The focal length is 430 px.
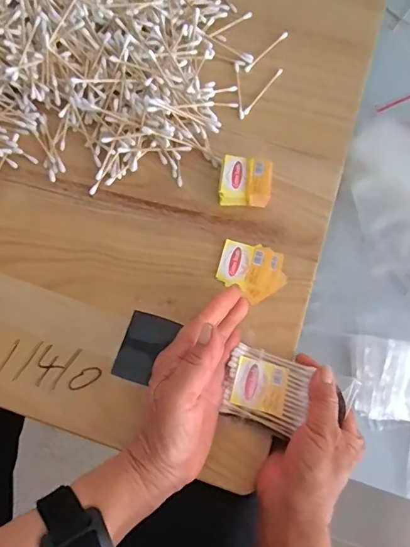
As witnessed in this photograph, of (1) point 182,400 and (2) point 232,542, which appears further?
(2) point 232,542

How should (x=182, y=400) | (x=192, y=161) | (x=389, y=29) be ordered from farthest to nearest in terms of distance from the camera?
1. (x=389, y=29)
2. (x=192, y=161)
3. (x=182, y=400)

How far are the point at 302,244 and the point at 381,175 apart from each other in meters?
0.13

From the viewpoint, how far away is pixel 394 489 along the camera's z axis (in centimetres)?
38.9

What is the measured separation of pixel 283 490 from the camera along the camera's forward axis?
309 mm

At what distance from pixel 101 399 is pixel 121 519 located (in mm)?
108

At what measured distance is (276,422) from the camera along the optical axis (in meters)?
0.34

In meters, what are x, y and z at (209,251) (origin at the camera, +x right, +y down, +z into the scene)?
(0.004, -0.021, 0.402)

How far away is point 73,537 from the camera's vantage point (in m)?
0.25

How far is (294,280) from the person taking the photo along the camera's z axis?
1.293ft

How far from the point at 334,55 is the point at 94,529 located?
49.0 centimetres

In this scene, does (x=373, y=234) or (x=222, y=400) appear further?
(x=373, y=234)

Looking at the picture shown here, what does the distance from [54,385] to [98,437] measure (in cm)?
5.7

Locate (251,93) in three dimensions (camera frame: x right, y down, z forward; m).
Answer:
(0.049, -0.191, 0.457)

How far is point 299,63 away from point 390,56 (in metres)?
0.15

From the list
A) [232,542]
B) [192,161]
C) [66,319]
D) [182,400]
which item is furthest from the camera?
[192,161]

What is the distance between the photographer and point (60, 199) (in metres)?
0.42

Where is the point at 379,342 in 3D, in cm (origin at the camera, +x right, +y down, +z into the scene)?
(16.4, 6.5, 40.7)

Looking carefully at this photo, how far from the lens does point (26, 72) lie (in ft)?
1.36

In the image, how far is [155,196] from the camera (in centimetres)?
42.0

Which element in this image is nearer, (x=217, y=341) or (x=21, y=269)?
(x=217, y=341)

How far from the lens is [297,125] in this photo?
1.476 ft

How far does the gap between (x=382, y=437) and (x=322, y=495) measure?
13.7 cm
